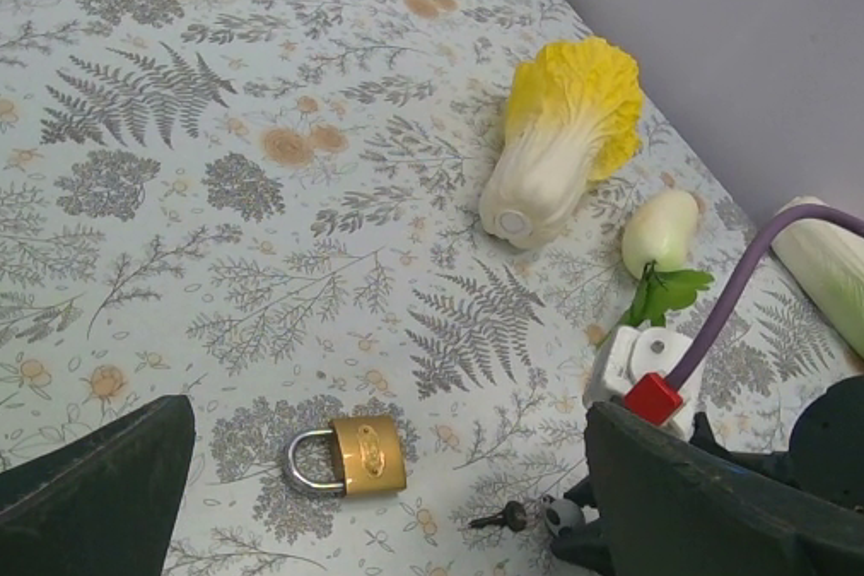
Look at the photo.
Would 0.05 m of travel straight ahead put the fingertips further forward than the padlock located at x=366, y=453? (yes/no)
No.
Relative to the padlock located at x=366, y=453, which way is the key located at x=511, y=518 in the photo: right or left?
Right.
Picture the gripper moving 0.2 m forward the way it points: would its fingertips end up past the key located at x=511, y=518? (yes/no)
Yes.
